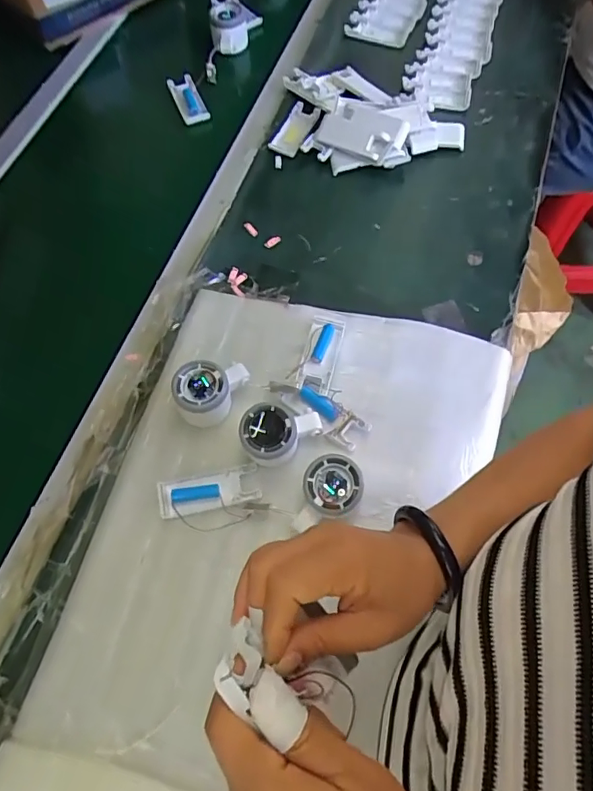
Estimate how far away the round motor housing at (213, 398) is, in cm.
56.0
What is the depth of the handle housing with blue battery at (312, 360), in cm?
59.6
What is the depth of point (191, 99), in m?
0.806
